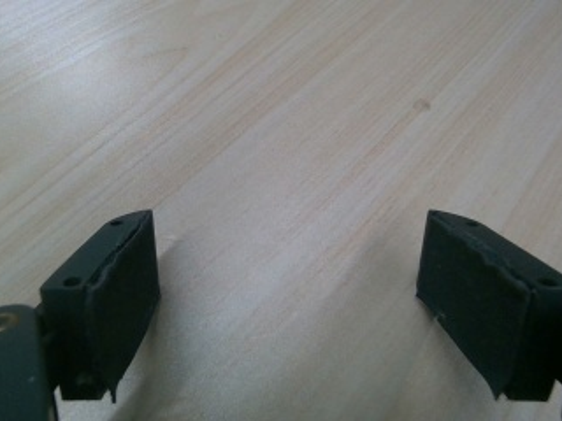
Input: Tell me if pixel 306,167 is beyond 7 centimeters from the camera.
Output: Yes.
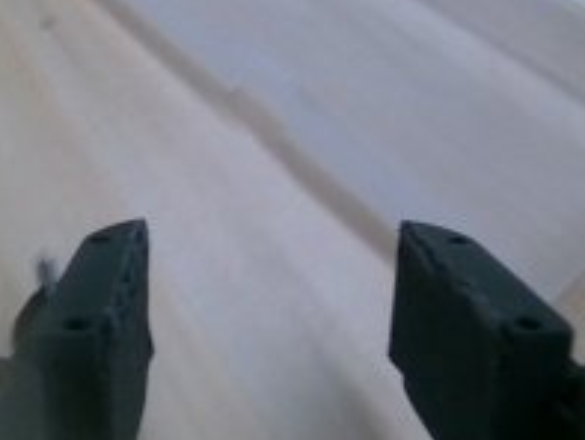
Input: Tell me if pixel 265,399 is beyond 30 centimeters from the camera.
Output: No.
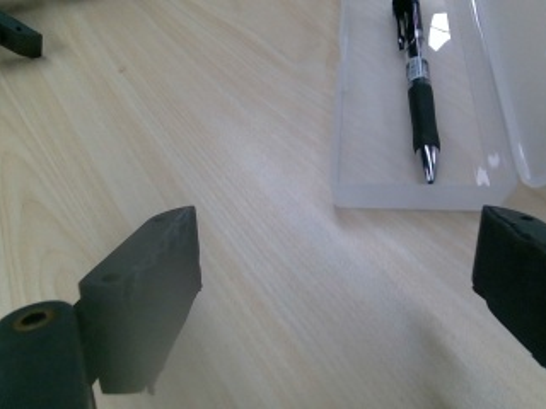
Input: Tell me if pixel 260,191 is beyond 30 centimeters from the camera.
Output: No.
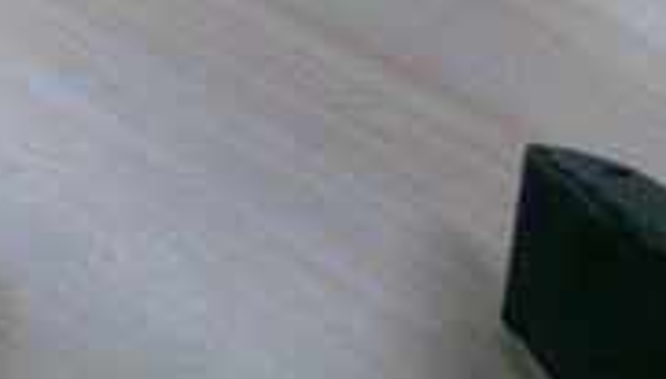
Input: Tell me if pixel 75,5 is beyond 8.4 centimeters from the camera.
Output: Yes.
